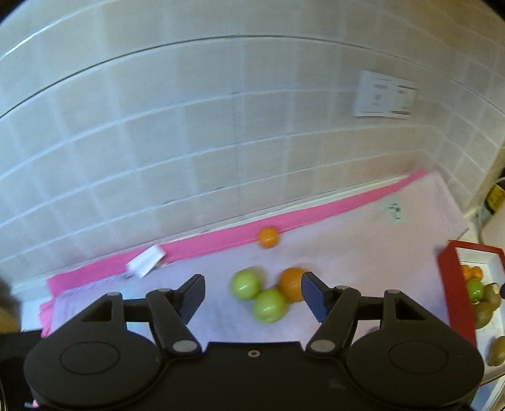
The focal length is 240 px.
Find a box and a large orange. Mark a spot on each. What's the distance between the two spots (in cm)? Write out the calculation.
Box: pixel (448, 284), depth: about 33.3 cm
Large orange: pixel (291, 284), depth: about 32.8 cm
Difference in the image plane: about 33.1 cm
Depth difference = 33.3 - 32.8 = 0.5 cm
Distance = sqrt(difference in the image plane^2 + depth difference^2) = sqrt(33.1^2 + 0.5^2) = 33.1 cm
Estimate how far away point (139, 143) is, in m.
0.260
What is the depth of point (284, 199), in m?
0.439
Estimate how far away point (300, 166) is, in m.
0.391
